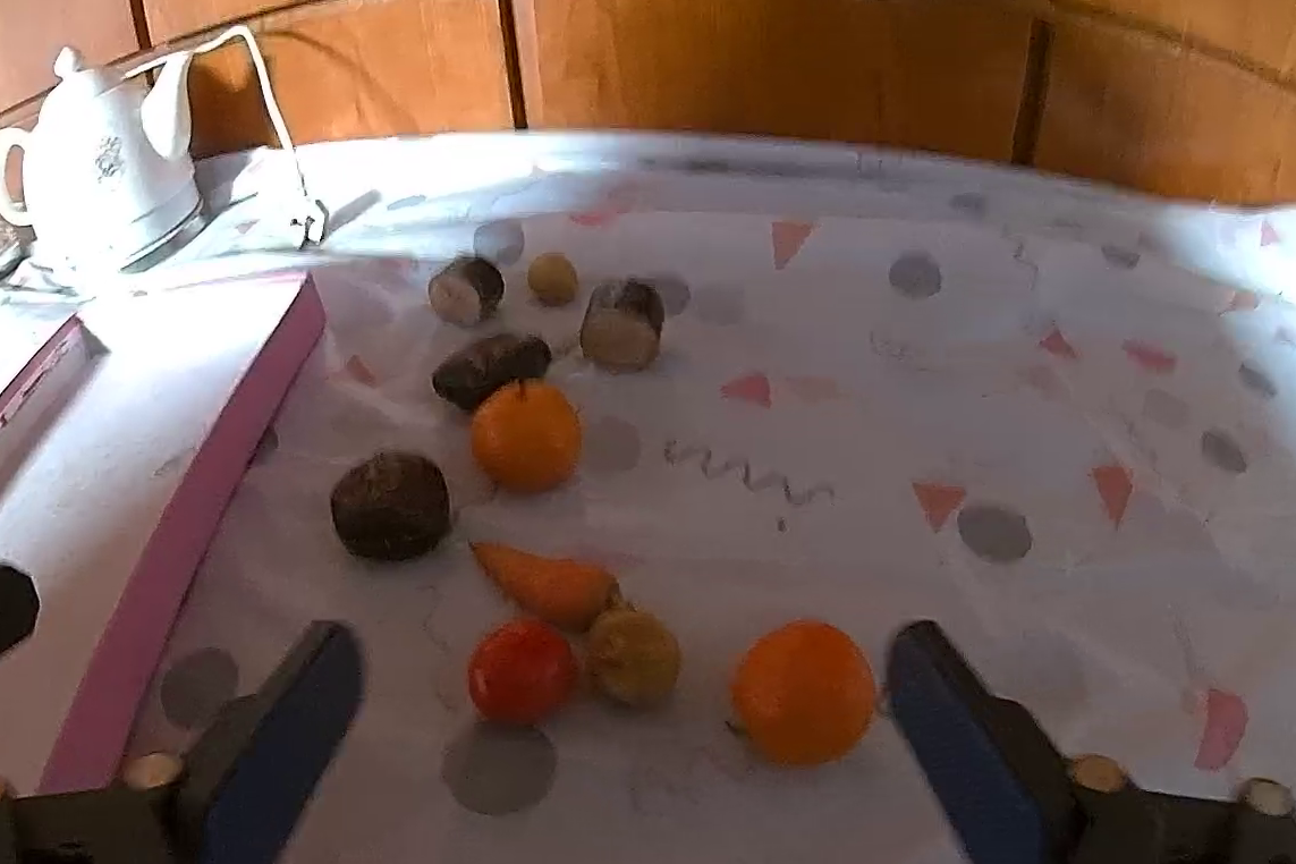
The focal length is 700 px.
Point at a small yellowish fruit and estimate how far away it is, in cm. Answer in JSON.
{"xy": [635, 654], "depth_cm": 18.1}
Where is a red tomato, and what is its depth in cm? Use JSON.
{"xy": [525, 671], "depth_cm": 17.6}
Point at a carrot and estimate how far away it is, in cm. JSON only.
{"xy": [548, 581], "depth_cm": 20.9}
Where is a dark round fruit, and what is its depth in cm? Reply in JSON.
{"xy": [391, 507], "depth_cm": 22.3}
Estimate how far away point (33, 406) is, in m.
0.295
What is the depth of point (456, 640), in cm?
20.6
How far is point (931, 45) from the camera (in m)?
0.408
